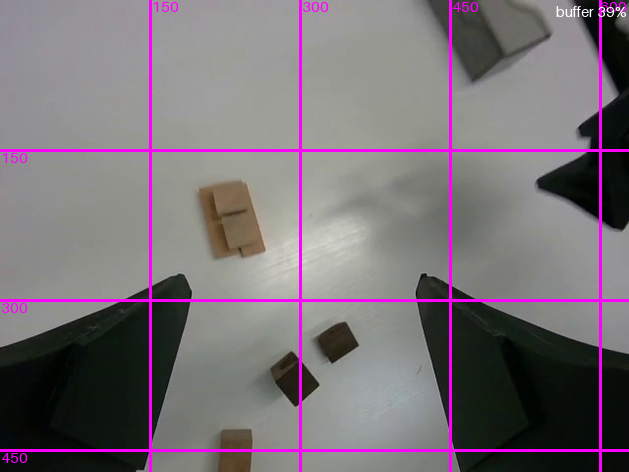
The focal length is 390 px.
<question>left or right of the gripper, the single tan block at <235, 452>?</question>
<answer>left</answer>
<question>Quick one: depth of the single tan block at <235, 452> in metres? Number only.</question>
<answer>0.36</answer>
